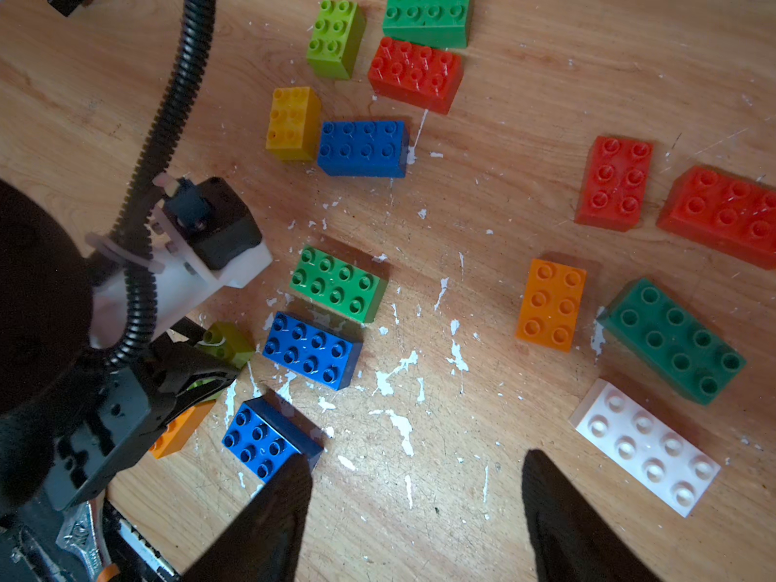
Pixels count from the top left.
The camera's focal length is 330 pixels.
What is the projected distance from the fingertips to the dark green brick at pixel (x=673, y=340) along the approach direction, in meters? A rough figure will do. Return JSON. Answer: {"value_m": 0.09}
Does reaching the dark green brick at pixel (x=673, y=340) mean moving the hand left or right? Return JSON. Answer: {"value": "right"}
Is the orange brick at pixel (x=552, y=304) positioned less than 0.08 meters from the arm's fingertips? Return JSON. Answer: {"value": false}
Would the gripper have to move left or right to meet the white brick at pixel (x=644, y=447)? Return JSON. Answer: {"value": "right"}
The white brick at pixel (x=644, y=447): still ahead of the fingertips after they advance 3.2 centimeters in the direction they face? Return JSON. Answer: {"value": true}
